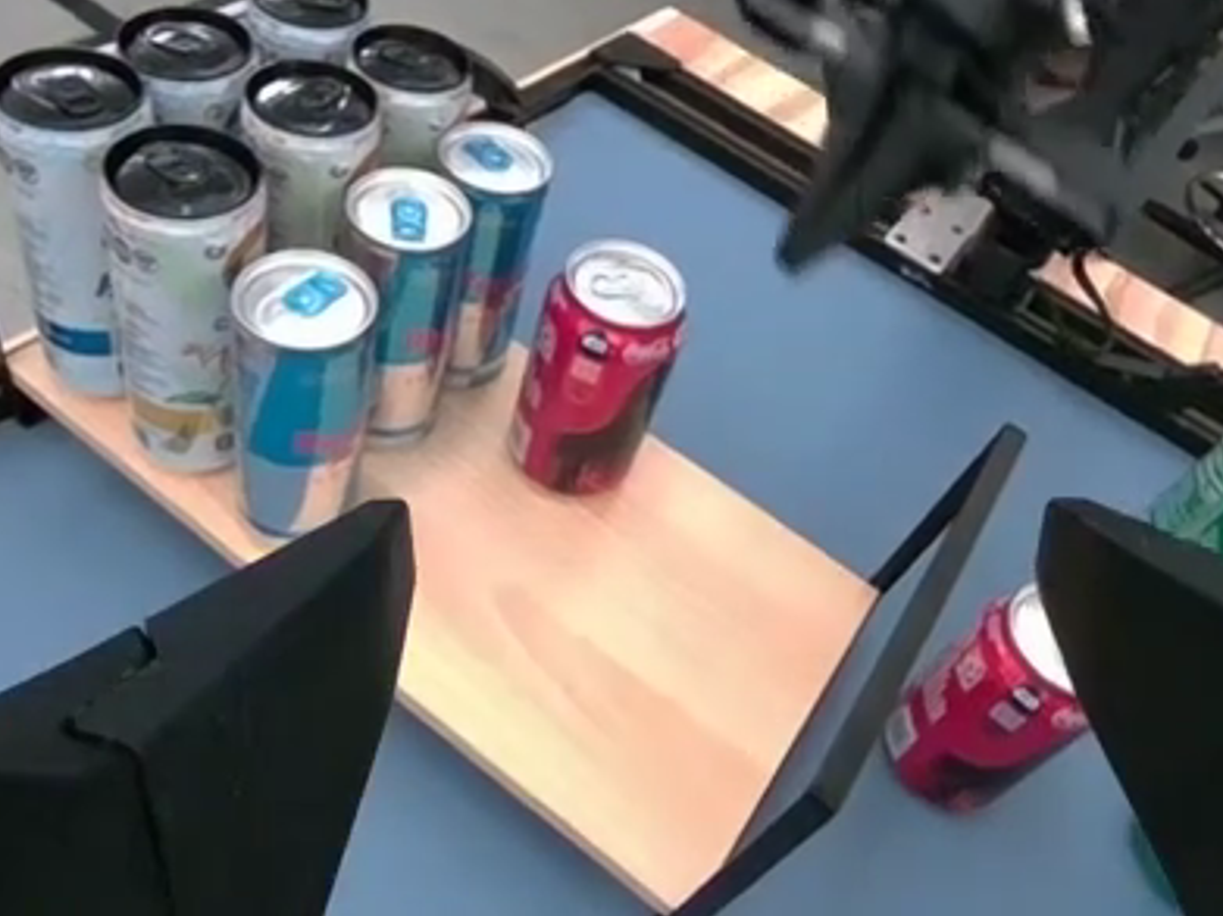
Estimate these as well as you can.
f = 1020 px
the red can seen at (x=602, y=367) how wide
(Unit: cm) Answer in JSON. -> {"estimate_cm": 6.2}
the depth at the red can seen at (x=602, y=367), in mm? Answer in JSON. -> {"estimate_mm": 448}
